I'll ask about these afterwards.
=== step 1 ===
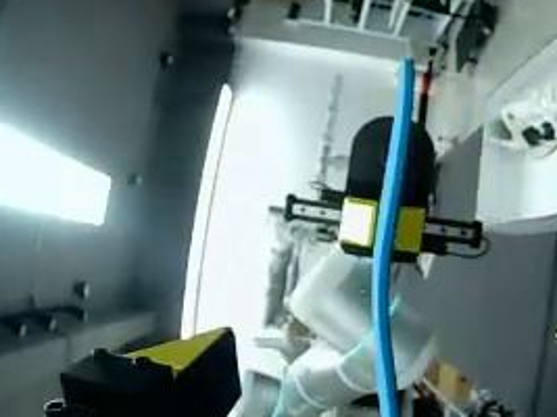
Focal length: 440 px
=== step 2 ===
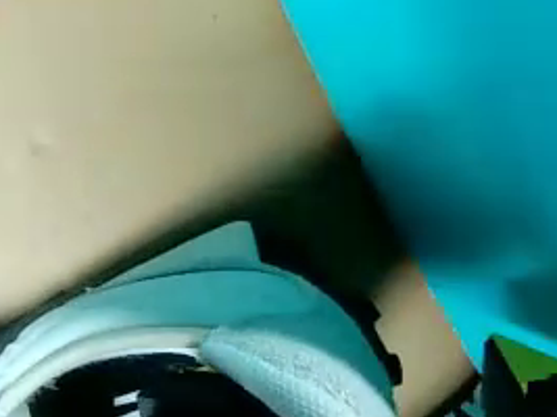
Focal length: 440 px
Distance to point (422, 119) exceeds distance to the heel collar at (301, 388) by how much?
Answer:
Approx. 0.05m.
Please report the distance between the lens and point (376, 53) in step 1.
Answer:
Approx. 5.04m.
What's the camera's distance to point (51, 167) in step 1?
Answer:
Approx. 1.96m.
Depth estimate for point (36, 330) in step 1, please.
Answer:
Approx. 2.98m.
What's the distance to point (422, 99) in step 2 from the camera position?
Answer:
Approx. 0.11m.
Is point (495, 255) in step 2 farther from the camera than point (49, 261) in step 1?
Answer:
No.
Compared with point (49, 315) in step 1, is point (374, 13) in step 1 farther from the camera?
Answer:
Yes.
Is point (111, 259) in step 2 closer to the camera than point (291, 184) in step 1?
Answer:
Yes.
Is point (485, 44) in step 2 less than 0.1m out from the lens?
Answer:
Yes.
